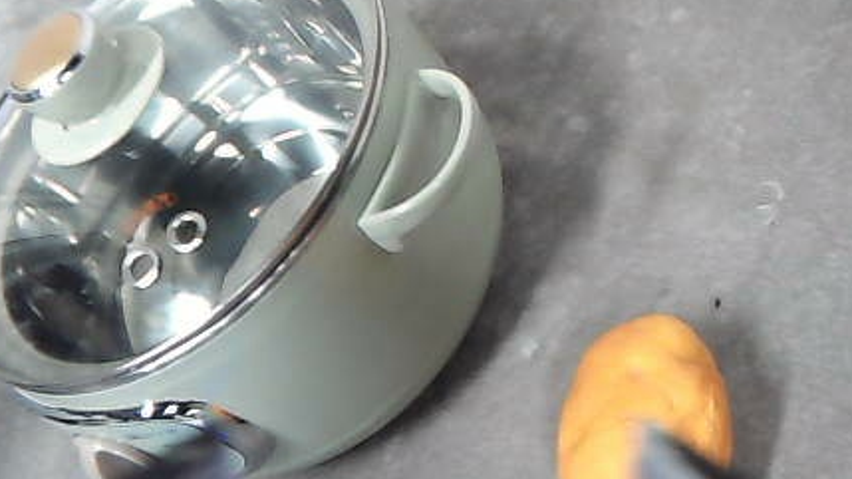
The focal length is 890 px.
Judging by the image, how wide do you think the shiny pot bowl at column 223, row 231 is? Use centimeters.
21.8
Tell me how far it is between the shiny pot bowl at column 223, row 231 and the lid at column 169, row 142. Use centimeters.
5.7
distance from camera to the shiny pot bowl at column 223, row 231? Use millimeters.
502
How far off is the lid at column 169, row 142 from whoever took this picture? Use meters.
0.482
